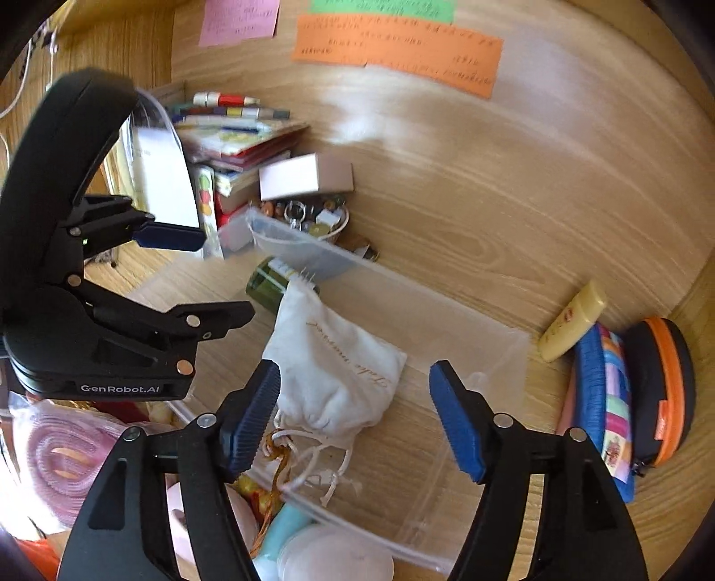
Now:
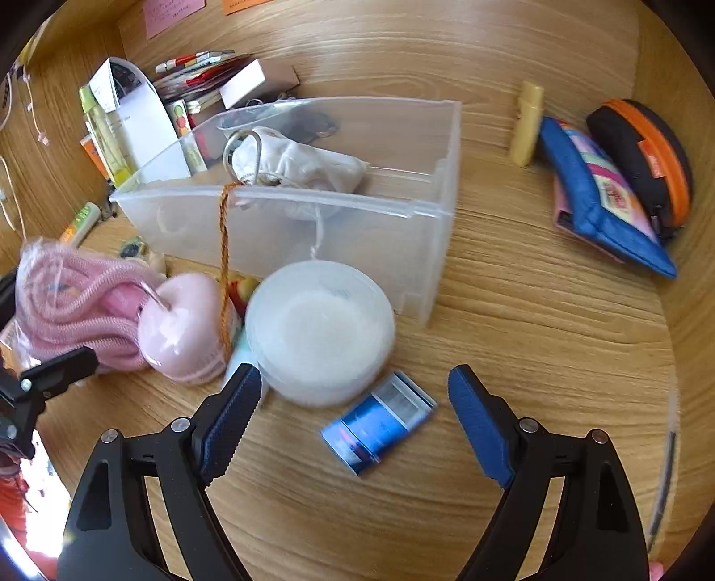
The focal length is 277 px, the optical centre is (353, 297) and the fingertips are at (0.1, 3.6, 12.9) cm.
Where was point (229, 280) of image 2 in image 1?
[250, 490]
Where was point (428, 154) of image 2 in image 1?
[470, 365]
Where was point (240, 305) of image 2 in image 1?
[259, 514]
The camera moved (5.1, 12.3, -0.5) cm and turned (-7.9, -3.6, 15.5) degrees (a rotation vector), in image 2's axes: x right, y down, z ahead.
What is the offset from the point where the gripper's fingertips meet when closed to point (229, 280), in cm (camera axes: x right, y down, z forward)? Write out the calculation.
In image 1: (250, 490)
Lens distortion: too large to triangulate
Depth ≈ 16.0 cm
Right of the camera ≈ -7.7 cm
Down from the camera ≈ -1.0 cm
From the fingertips = (right, down, depth) − fingertips = (-7.7, -1.0, 16.0) − (0.1, 3.6, 12.9) = (-7.8, -4.6, 3.1) cm
Between the fingers? no
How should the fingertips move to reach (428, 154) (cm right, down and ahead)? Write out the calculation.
In image 1: (470, 365)
Lens distortion: too large to triangulate
Depth ≈ 21.2 cm
Right of the camera ≈ 6.6 cm
Down from the camera ≈ -12.5 cm
From the fingertips = (right, down, depth) − fingertips = (6.6, -12.5, 21.2) − (0.1, 3.6, 12.9) = (6.5, -16.1, 8.3) cm
Between the fingers? no
